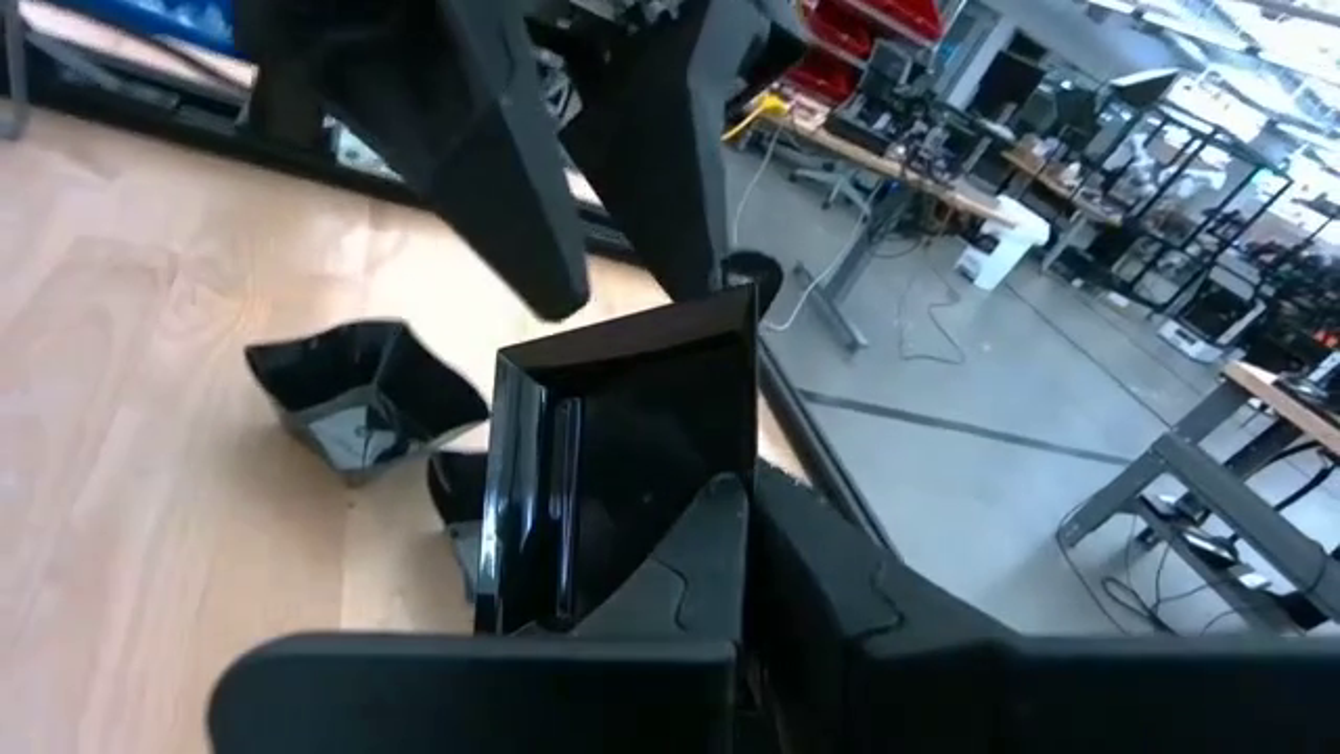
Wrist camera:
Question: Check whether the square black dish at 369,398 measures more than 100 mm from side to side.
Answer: No

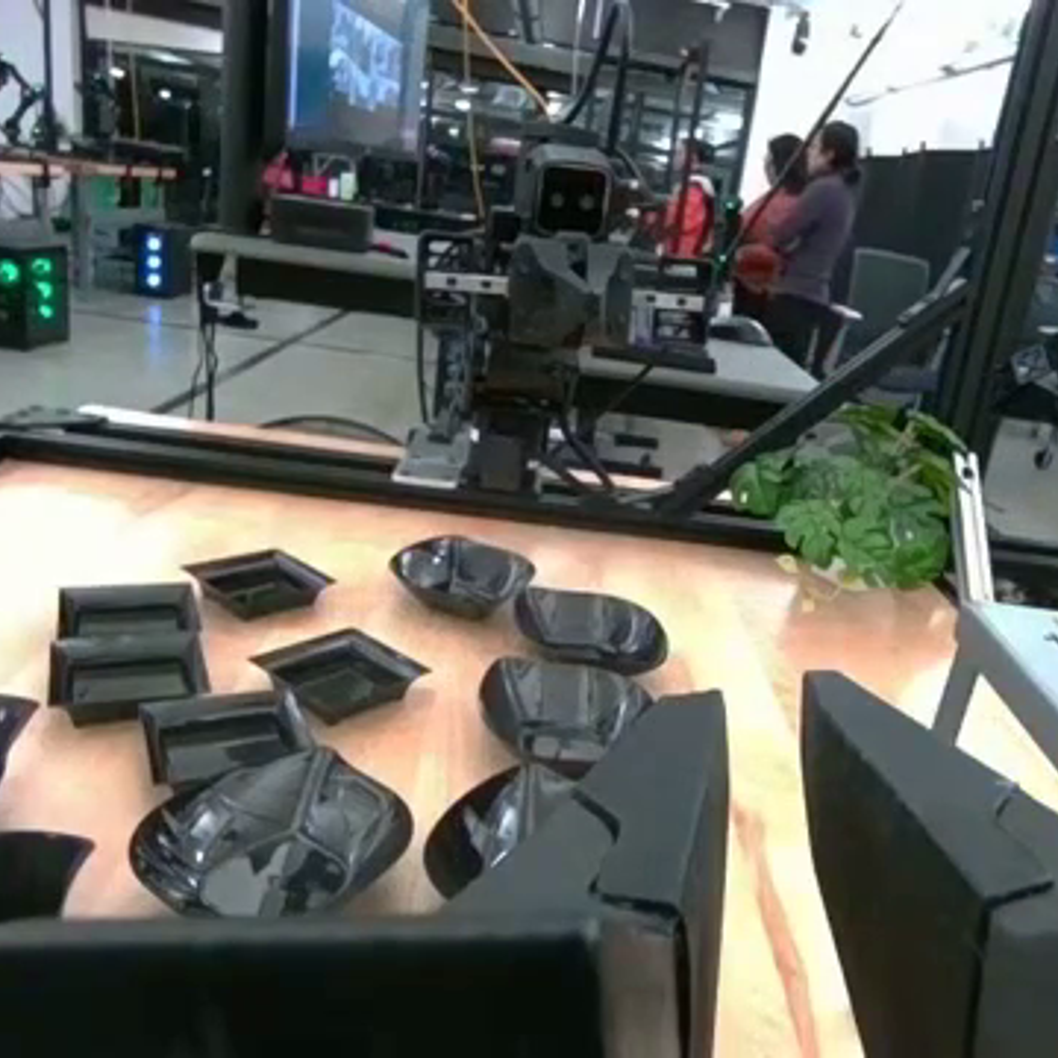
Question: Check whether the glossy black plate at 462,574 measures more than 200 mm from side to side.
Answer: No

